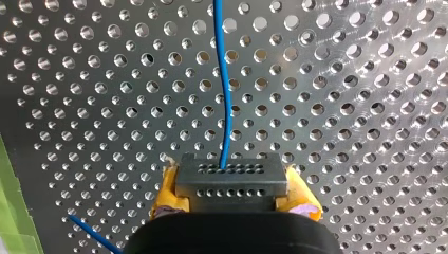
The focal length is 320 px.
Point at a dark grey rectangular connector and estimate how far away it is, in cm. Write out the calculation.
Location: (240, 187)
Opposite edges: (175, 182), (286, 182)
Apparent size = 286 - 175 = 111 px
Physical size ≈ 4.1 cm
Depth = focal length × physical size / apparent size = 320 × 4.1 / 111 = 11.8 cm
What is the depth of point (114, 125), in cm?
25.4
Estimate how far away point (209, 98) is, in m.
0.236
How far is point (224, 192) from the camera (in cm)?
11.9
